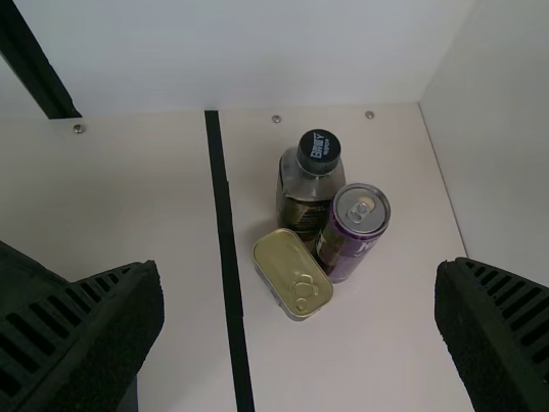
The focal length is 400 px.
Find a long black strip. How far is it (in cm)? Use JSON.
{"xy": [230, 287], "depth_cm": 47.2}
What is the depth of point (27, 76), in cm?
45.0
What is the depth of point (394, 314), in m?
0.49
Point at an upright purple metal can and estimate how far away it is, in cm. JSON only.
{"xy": [353, 240], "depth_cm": 36.9}
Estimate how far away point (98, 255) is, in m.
0.46
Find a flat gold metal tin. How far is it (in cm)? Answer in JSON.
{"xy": [291, 270], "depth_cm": 44.3}
